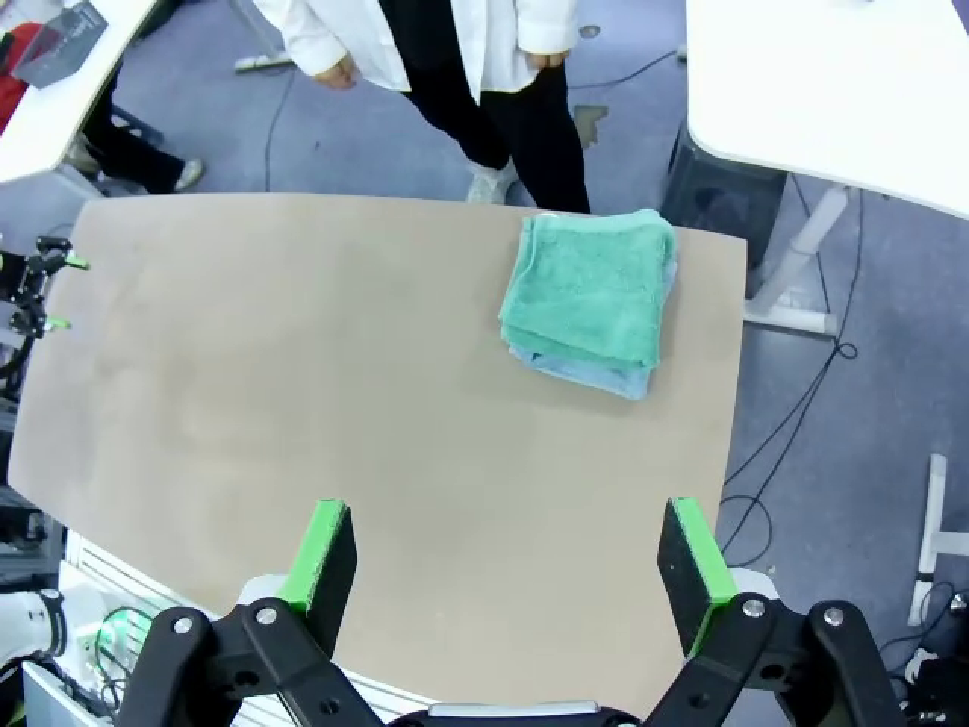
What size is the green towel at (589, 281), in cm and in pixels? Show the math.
Actual size ≈ 16.4 cm
Opposite edges: (515, 269), (664, 294)
Apparent size = √((664 - 515)² + (294 - 269)²) = 151 px
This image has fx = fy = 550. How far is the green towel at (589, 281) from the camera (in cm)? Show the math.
Distance from the camera = focal length × actual size / apparent size = 550 × 16.4 / 151 = 59.7 cm
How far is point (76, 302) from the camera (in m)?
0.81
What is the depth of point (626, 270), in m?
0.56
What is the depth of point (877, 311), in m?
1.35
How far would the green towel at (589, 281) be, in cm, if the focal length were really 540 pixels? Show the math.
Distance from the camera = focal length × actual size / apparent size = 540 × 16.4 / 151 = 58.6 cm
